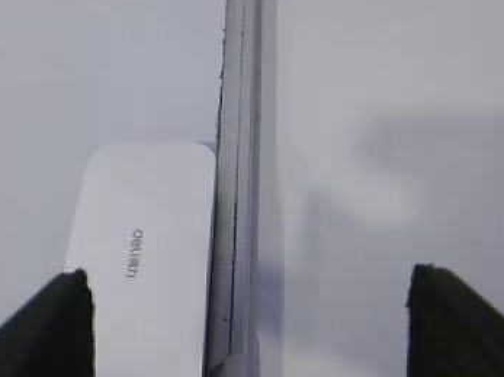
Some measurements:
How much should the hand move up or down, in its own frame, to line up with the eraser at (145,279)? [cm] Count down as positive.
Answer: 9.6
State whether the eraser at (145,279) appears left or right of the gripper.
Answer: left
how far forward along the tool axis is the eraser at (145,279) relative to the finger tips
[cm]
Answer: 15.6
